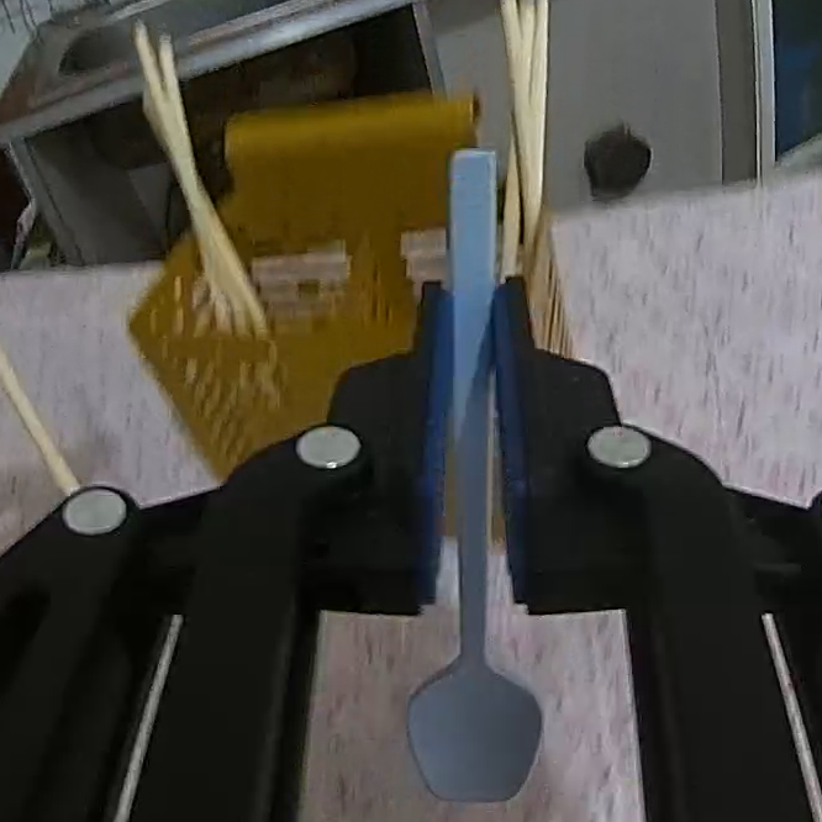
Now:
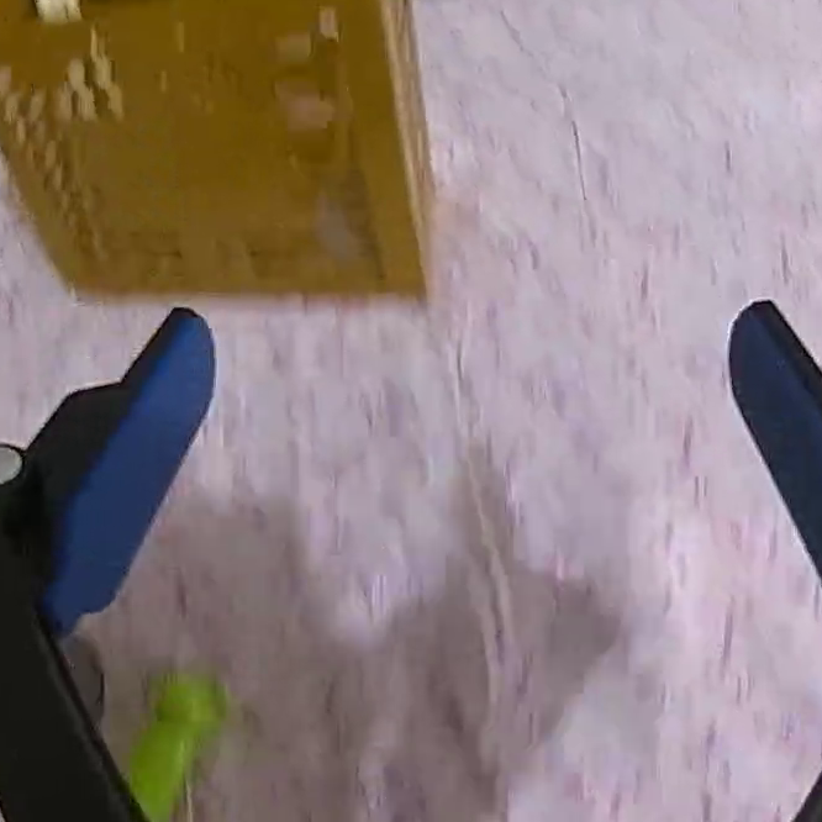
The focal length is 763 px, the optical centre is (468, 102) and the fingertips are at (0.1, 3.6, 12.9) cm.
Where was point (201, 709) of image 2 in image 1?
out of view
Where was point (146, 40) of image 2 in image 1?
[312, 352]
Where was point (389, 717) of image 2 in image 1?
out of view
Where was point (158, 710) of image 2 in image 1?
out of view
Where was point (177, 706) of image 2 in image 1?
out of view
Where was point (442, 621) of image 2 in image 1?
out of view
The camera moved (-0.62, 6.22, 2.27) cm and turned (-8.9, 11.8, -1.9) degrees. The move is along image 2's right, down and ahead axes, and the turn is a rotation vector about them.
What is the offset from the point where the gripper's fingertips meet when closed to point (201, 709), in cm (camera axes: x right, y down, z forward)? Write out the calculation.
Same point in image 1: out of view, so can't triangulate
Estimated depth: about 14.3 cm
Right of the camera: about -7.0 cm
Down from the camera: about 15.9 cm
Offset = (right, down, depth) - fingertips = (-7.0, 15.9, 14.3) - (0.1, 3.6, 12.9) = (-7.1, 12.3, 1.4) cm
Is that point where the fingertips would close? no
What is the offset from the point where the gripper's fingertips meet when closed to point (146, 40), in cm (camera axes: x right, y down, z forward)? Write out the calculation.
Same point in image 1: (312, 352)
Lens distortion: too large to triangulate
Estimated depth: about 21.2 cm
Right of the camera: about -9.6 cm
Down from the camera: about -1.9 cm
Offset = (right, down, depth) - fingertips = (-9.6, -1.9, 21.2) - (0.1, 3.6, 12.9) = (-9.7, -5.5, 8.3) cm
Is that point where the fingertips would close? no
